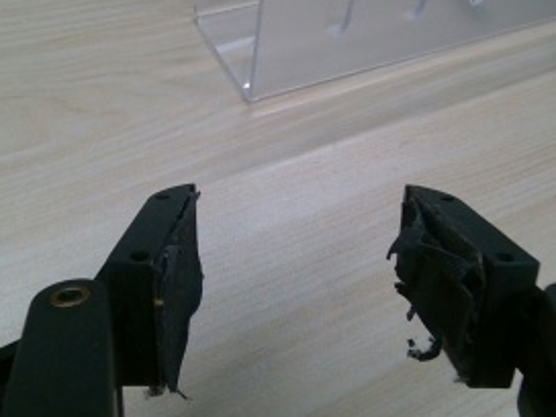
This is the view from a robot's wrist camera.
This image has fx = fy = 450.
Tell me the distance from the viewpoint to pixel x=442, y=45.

8.8 inches or so.

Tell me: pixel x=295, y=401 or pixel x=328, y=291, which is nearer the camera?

That's pixel x=295, y=401.

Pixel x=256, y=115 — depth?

Looks like 7.5 inches.

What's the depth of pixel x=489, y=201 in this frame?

Maybe 7.2 inches.

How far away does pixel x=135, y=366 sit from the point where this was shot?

3.0 inches.

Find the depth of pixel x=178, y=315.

It's 3.3 inches away.

